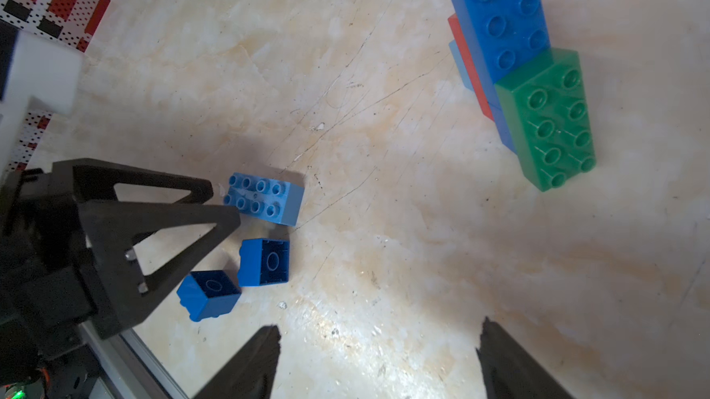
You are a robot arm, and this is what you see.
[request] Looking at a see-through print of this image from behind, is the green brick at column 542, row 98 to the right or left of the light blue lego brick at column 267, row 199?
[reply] Left.
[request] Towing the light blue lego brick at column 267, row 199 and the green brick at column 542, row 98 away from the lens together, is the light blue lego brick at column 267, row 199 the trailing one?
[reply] No.
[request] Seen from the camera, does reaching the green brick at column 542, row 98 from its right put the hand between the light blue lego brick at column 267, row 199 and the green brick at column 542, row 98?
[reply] No.
